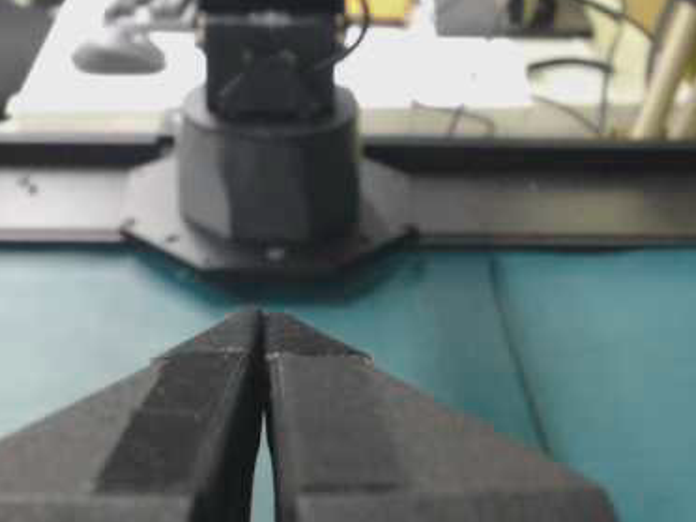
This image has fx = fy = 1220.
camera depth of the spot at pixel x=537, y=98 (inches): 44.9
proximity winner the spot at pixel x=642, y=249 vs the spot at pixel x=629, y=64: spot at pixel x=642, y=249
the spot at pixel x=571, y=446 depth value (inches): 21.8
